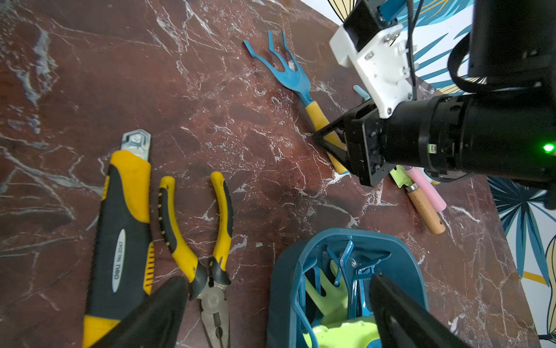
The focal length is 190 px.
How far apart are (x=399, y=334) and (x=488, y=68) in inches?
5.94

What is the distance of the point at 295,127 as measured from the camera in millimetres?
271

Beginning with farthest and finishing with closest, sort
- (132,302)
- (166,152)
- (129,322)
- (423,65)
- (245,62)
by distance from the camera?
(423,65) > (245,62) > (166,152) > (132,302) > (129,322)

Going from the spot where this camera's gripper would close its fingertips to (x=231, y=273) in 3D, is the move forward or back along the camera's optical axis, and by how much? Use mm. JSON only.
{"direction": "forward", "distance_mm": 89}

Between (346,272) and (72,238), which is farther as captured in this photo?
(346,272)

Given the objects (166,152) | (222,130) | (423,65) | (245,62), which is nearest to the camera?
(166,152)

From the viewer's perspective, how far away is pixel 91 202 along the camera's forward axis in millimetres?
152

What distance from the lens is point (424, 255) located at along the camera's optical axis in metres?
0.329

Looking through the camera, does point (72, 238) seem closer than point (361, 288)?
Yes

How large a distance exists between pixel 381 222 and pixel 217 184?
0.254 m

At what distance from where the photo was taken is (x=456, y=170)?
0.151m

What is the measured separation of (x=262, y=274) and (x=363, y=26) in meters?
0.233

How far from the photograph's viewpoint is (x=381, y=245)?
209mm

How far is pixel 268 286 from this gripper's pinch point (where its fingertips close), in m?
0.116

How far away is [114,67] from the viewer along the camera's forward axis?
0.610 feet

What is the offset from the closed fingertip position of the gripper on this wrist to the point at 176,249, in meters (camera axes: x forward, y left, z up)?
(0.062, 0.082, -0.007)

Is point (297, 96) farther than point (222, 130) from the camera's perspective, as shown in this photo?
Yes

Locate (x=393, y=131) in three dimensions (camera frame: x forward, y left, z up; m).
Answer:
(0.175, -0.104, 0.035)

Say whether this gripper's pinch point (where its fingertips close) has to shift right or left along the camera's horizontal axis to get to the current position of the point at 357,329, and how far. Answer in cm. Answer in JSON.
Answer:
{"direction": "right", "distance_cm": 6.4}

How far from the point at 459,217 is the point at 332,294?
0.408 m

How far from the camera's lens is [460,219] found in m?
0.420

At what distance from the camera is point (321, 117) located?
0.269 m

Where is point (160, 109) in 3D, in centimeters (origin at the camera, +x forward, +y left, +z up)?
(19.5, 11.7, 5.9)

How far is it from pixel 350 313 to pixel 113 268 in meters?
0.193

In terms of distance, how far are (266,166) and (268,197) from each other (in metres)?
0.036

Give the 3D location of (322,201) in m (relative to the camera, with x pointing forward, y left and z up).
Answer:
(0.258, -0.059, -0.035)

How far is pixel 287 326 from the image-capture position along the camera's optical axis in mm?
131
